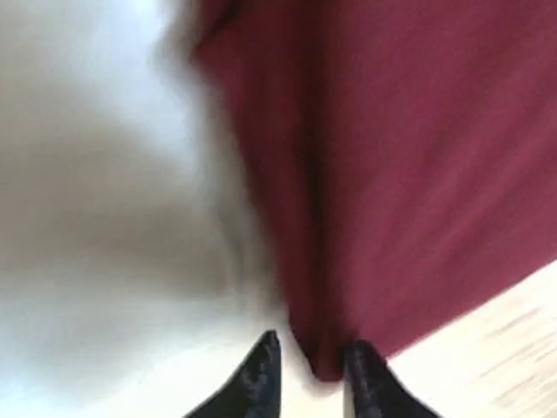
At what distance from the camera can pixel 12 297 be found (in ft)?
0.399

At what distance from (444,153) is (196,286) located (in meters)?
0.068

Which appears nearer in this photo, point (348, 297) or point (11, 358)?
point (11, 358)

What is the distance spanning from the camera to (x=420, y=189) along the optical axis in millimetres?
165

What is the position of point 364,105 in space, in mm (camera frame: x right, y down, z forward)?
(18, -21, 140)

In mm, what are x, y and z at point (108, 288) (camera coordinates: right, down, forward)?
(-33, 16, 133)

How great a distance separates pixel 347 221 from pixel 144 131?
0.056 metres

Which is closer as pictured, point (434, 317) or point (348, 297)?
point (348, 297)

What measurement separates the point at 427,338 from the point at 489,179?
63 mm

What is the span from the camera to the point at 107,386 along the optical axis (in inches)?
5.75

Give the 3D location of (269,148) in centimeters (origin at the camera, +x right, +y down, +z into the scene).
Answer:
(-0.1, -1.2, 13.5)

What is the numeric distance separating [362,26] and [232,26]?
0.027 metres

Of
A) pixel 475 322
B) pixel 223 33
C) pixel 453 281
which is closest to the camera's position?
pixel 223 33

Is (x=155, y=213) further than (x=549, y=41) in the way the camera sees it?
No

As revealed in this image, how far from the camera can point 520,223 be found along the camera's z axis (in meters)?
0.204

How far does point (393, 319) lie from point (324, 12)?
9.7 centimetres

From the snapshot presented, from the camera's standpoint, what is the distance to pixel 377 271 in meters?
0.173

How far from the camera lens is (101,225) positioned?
125mm

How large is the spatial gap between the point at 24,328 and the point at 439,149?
99mm

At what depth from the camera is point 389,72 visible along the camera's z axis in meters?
0.140

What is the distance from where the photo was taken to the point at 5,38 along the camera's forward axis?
100 mm

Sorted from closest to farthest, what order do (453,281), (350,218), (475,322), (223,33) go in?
(223,33), (350,218), (453,281), (475,322)

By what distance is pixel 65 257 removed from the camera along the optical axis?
124 millimetres
